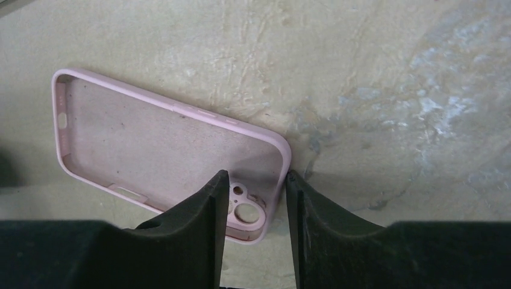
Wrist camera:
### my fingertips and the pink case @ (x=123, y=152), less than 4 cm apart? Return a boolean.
False

